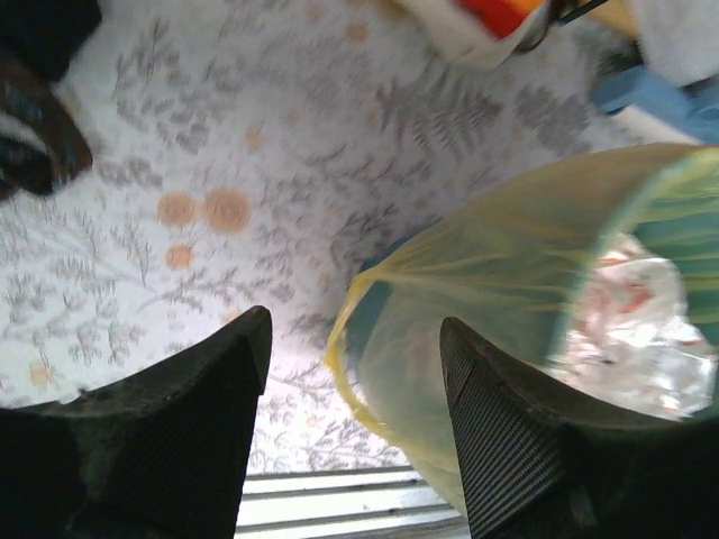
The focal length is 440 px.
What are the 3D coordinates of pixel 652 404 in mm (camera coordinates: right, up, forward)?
(187, -82, 275)

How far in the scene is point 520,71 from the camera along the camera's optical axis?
0.505 meters

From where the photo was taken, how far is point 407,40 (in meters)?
0.438

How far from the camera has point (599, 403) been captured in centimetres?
8.1

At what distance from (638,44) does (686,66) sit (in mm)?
93

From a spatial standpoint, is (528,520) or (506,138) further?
(506,138)

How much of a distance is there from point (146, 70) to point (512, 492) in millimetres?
397

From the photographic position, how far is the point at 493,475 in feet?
0.306

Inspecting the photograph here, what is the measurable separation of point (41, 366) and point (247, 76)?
0.290 m

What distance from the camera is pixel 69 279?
33.7 centimetres

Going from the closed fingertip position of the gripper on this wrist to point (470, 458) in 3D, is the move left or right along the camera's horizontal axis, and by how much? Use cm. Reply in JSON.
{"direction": "right", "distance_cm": 3.1}

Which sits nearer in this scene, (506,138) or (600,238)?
(600,238)

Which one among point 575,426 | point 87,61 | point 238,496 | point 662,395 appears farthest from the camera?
point 87,61

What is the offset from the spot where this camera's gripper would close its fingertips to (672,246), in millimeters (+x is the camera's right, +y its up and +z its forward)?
(216, 36, 145)

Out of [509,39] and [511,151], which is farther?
[511,151]

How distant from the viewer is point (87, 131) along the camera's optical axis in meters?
0.339

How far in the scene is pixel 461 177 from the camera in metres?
0.478

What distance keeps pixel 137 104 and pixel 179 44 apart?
0.205 ft

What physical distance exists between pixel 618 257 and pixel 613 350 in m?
0.063

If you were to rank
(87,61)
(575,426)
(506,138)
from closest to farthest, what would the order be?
(575,426), (87,61), (506,138)

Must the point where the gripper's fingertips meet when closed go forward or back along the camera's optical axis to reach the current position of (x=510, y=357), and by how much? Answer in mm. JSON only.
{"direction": "back", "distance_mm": 43}

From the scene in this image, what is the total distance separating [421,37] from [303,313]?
30.6cm

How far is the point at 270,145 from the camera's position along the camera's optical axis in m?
0.394

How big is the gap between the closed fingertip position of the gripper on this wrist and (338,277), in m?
0.277

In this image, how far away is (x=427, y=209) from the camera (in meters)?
0.462

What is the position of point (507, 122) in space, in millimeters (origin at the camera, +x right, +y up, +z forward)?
(172, 178, 501)

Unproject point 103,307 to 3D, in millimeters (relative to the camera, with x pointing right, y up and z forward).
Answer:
(-205, -24, 348)
